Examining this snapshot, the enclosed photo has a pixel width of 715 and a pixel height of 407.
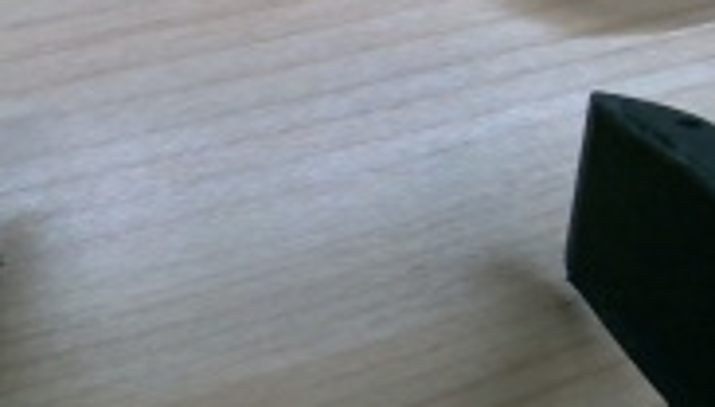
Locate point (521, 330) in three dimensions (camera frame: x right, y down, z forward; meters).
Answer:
(0.019, 0.015, 0.108)

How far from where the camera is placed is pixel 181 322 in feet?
0.327

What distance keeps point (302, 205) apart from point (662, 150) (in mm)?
44

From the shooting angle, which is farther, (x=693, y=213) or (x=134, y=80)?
(x=134, y=80)

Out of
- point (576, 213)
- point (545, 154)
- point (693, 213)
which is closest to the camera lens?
point (693, 213)

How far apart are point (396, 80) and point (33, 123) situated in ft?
0.163

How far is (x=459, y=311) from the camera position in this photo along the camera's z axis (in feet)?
0.353

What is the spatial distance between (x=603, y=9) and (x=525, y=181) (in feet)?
0.108

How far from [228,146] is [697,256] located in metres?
0.056

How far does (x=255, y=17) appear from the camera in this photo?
11.8 cm

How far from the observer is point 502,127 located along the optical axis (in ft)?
0.391

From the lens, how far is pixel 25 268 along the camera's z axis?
0.321 feet

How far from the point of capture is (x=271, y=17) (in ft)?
0.390

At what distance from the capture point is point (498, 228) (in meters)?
0.113

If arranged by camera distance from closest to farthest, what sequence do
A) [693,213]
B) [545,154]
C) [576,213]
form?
[693,213], [576,213], [545,154]

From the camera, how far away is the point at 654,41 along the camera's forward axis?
13.0cm

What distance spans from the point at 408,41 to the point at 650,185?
0.157 ft

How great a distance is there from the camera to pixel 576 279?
4.33 inches

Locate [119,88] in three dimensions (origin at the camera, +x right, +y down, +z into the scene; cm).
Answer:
(-3.2, -1.5, 11.0)

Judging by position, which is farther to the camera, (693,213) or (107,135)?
(107,135)

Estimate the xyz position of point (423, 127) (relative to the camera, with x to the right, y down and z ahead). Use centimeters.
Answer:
(0.8, -1.0, 11.7)

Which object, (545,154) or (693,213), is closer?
(693,213)
